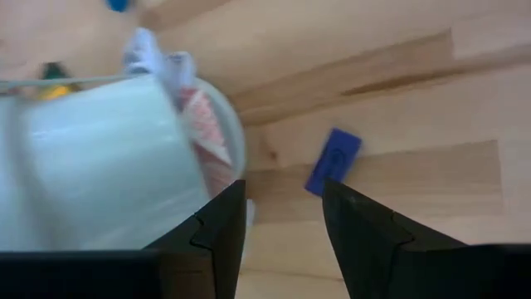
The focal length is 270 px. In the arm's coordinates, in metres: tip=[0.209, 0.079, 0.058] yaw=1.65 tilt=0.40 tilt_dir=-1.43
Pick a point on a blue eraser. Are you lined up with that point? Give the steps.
Blue eraser: at (343, 144)
Where the gripper would land: (324, 139)
Error right in the picture ≈ 0.012 m
Error up in the picture ≈ -0.002 m
Picture right, in the arm's axes = (cos(yaw), sin(yaw)) = (cos(1.65), sin(1.65)) = (-0.079, 0.997)
Picture up, in the arm's axes = (-sin(yaw), cos(yaw)) = (-0.997, -0.079)
Move = error right · picture right + error up · picture up = 0.012 · (-0.079, 0.997) + (-0.002) · (-0.997, -0.079) = (0.001, 0.012) m
Goal = tip + move = (0.209, 0.079) + (0.001, 0.012) = (0.210, 0.091) m
Length of the move = √(0.001² + 0.012²) = 0.012 m
Lined up (within 0.02 m)? 0.012 < 0.02, so yes
